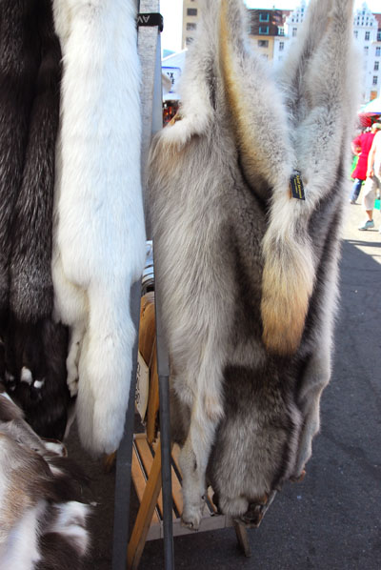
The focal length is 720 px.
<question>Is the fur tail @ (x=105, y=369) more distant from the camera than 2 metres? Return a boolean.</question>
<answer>false</answer>
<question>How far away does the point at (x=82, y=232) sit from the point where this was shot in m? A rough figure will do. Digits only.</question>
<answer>1.5</answer>
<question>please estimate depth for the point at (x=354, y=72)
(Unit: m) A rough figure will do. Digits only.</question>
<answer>1.6</answer>
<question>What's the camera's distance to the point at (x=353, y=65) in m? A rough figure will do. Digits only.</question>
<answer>1.6</answer>
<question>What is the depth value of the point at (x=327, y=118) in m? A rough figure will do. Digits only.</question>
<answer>1.5</answer>
